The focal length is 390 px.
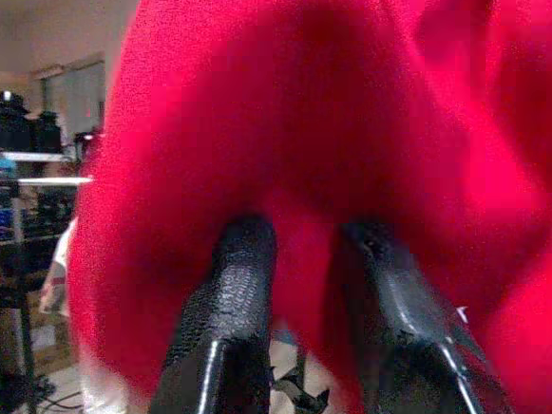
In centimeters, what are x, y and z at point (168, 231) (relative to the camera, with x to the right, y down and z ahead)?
(-2.3, 0.5, 8.4)

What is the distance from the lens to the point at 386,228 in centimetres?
8.7

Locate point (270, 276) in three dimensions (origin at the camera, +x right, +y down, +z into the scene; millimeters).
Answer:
(-1, 14, 76)

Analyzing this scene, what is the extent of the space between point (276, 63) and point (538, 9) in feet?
0.219

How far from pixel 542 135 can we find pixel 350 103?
50 mm

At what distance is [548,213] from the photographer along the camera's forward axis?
90 millimetres

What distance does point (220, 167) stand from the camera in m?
0.084

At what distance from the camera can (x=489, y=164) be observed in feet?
0.303

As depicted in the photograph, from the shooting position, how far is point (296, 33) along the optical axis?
0.246ft

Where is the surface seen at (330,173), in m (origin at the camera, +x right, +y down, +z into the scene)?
(0.013, -0.008, 0.091)

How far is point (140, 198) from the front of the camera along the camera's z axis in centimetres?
7.9

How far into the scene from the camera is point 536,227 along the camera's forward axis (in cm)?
9.1

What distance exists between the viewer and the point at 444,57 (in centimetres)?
9.9

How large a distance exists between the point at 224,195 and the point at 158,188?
1.5 centimetres

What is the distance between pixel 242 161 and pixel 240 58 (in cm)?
2.2

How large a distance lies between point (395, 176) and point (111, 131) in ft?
0.202

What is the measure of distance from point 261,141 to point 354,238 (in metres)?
0.030

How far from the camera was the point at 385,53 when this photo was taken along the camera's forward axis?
0.077m
